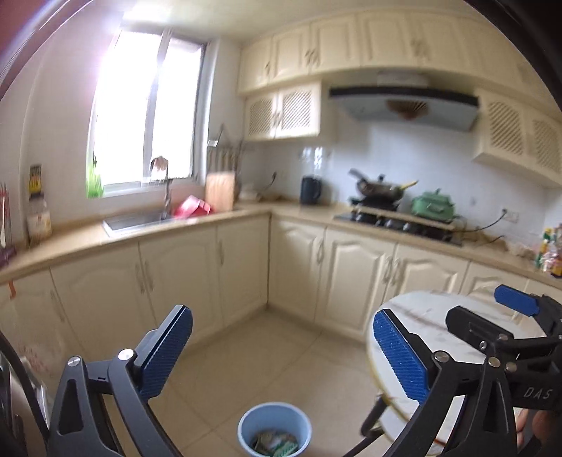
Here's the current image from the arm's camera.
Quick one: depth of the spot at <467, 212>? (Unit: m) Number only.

1.048

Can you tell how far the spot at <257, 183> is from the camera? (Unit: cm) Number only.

201.0

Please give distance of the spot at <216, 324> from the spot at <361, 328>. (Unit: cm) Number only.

85.9

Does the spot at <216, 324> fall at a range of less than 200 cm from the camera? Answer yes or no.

yes

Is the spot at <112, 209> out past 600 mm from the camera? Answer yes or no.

yes

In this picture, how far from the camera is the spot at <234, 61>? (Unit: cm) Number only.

141.5

